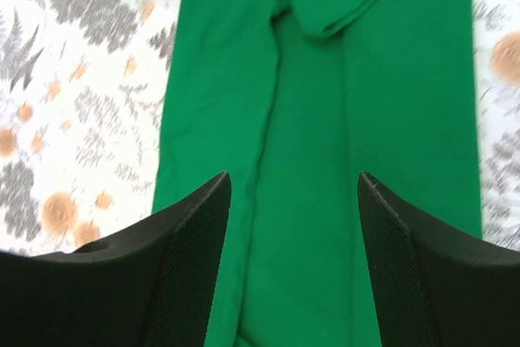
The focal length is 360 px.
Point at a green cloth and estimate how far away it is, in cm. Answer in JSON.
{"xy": [321, 69], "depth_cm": 30.0}
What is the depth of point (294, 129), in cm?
30.0
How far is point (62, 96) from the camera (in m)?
0.37
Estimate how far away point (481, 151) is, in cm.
26.9
